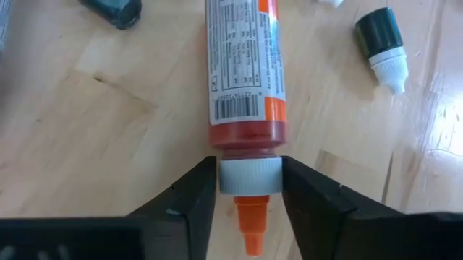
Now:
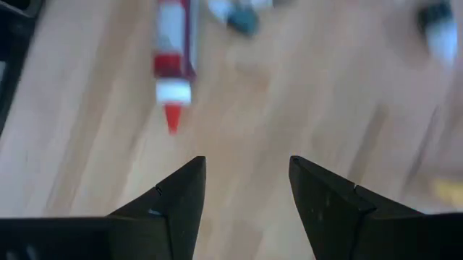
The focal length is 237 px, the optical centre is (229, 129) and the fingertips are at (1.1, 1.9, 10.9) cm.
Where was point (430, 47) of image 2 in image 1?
[377, 77]
